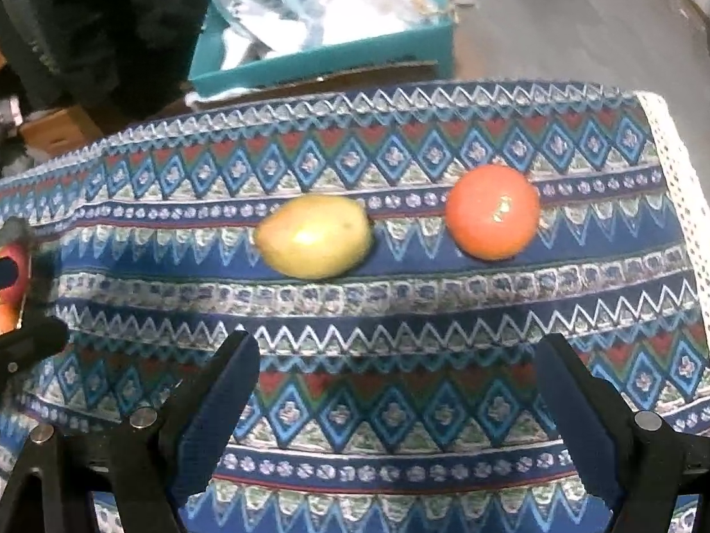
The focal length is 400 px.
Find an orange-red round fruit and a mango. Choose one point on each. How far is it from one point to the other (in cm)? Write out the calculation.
Orange-red round fruit: pixel (494, 210), depth ≈ 25.1 cm
Mango: pixel (315, 236), depth ≈ 25.2 cm
Offset across the image ≈ 11.7 cm
Depth offset = 25.2 - 25.1 = 0.1 cm
Distance = sqrt(offset across the image^2 + depth offset^2) = sqrt(11.7^2 + 0.1^2) = 11.7 cm
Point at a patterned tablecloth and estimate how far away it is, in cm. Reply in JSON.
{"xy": [414, 397], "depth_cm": 25.0}
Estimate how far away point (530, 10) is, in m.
1.023
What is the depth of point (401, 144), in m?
0.334
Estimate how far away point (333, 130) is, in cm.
33.7
